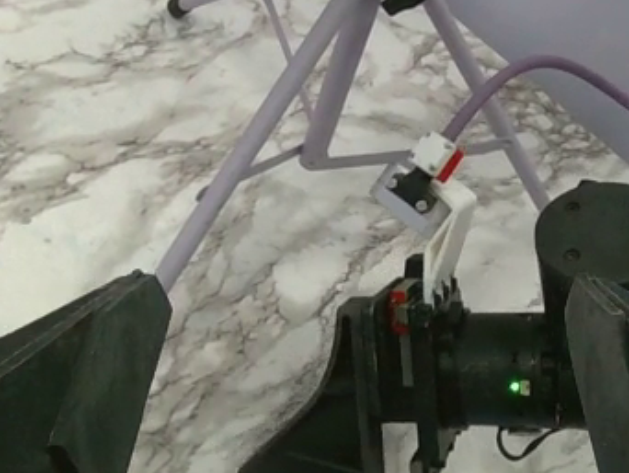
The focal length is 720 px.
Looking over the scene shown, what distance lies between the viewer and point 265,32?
0.711 m

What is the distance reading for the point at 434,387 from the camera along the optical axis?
1.097 ft

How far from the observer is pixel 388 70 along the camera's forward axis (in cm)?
72.1

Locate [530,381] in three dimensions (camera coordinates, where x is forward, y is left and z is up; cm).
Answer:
(32.5, -9.9, -6.7)

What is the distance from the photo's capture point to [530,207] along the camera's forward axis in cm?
65.0

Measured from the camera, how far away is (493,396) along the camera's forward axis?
0.333 meters

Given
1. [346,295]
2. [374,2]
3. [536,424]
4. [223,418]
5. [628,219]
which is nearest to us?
[628,219]

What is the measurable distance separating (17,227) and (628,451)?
47.1cm

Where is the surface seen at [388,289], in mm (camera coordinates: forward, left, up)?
(334, -35, -24)

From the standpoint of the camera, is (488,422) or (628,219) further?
(488,422)

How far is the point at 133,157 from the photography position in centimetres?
57.2

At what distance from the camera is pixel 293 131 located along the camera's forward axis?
0.633 metres

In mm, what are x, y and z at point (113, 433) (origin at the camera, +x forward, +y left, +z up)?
(132, 35, -34)

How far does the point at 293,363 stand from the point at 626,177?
0.427m

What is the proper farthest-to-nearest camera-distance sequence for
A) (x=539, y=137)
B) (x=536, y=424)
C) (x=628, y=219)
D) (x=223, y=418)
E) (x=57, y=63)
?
(x=539, y=137)
(x=57, y=63)
(x=223, y=418)
(x=536, y=424)
(x=628, y=219)

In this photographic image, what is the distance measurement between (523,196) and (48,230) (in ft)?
1.322

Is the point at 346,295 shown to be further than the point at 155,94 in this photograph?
No

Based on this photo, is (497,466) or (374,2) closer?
(374,2)

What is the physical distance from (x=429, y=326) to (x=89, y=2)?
0.499 meters

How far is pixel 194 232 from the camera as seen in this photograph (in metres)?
0.414

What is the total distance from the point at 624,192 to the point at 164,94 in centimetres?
43.4

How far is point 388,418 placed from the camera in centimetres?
32.9

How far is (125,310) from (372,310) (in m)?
0.185
